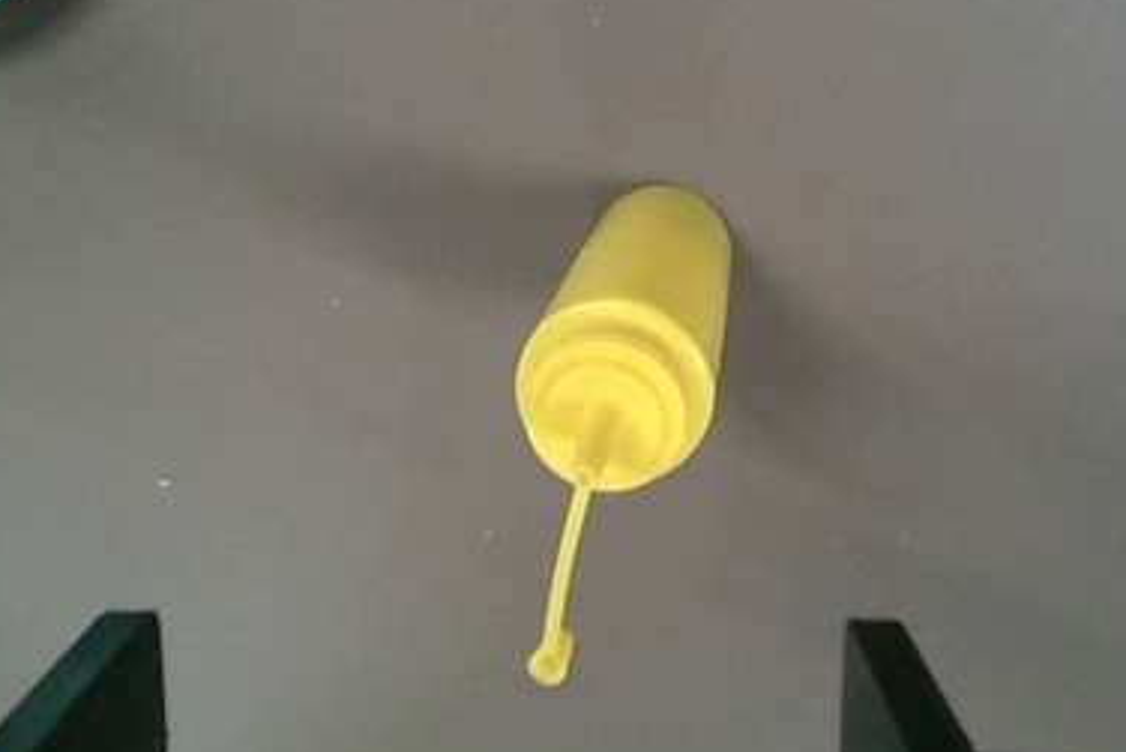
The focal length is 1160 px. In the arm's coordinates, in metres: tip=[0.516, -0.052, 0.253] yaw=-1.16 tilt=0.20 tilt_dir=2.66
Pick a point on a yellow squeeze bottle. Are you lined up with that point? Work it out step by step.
Yellow squeeze bottle: at (621, 361)
Going straight down, the gripper lands at: (611, 377)
Gap right in the image ≈ 0.002 m
Gap up in the image ≈ 0.002 m
Image right, in the arm's axes = (cos(yaw), sin(yaw)) = (cos(-1.16), sin(-1.16)) = (0.399, -0.917)
Image up, in the arm's axes = (-sin(yaw), cos(yaw)) = (0.917, 0.399)
Move = gap right × image right + gap up × image up = 0.002 × (0.399, -0.917) + 0.002 × (0.917, 0.399) = (0.003, -0.001) m
New position = tip + move = (0.516, -0.052) + (0.003, -0.001) = (0.519, -0.053) m
Distance to move = √(0.003² + (-0.001)²) = 0.003 m
Lined up (within 0.02 m)? 0.003 < 0.02, so yes
